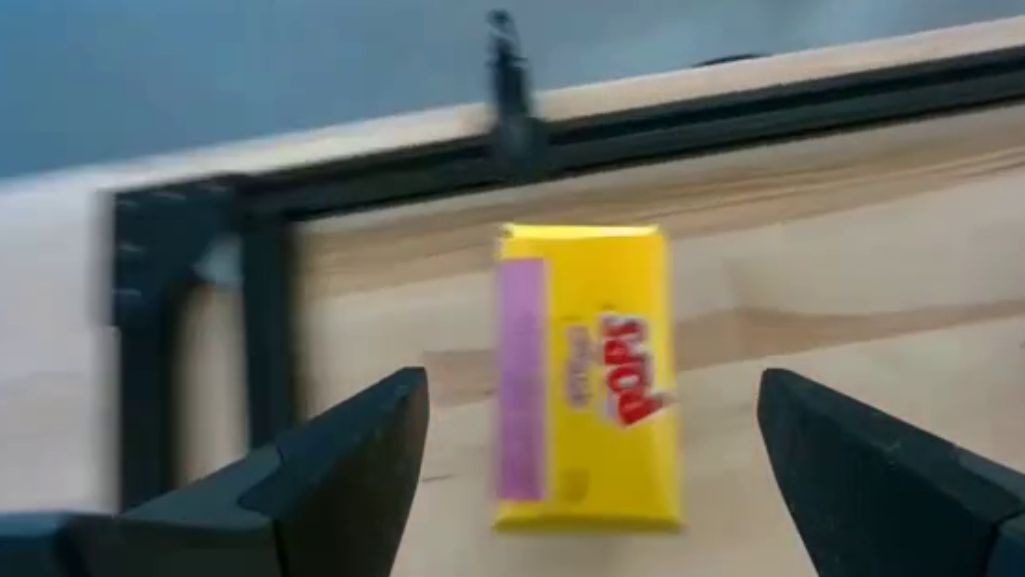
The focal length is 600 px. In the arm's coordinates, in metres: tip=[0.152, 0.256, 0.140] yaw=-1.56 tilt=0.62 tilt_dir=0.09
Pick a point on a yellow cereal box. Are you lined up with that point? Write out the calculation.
Yellow cereal box: pixel (586, 371)
Going straight down, the gripper lands at: (600, 409)
Gap right in the picture ≈ -0.003 m
Gap up in the picture ≈ 0.009 m
Picture right, in the arm's axes = (cos(yaw), sin(yaw)) = (cos(-1.56), sin(-1.56)) = (0.011, -1.000)
Picture up, in the arm's axes = (-sin(yaw), cos(yaw)) = (1.000, 0.011)
Move = gap right × picture right + gap up × picture up = -0.003 × (0.011, -1.000) + 0.009 × (1.000, 0.011) = (0.009, 0.003) m
Target = tip + move = (0.152, 0.256) + (0.009, 0.003) = (0.161, 0.259) m
Length of the move = √(0.009² + 0.003²) = 0.009 m
Lined up (within 0.02 m)? 0.009 < 0.02, so yes
